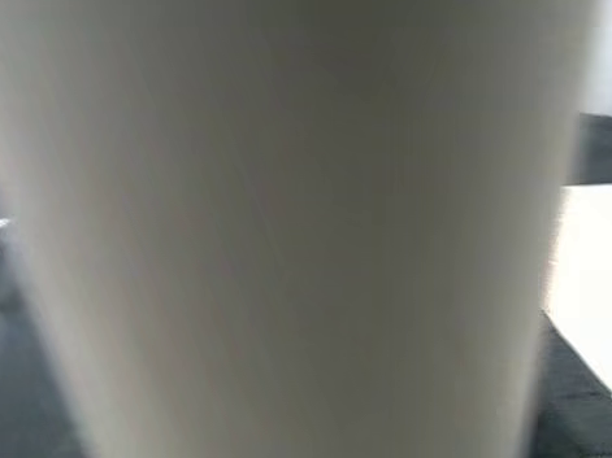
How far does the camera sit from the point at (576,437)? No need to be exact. approx. 6 cm
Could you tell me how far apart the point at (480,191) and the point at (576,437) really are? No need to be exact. approx. 4 cm
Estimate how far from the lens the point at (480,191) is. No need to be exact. approx. 4 cm
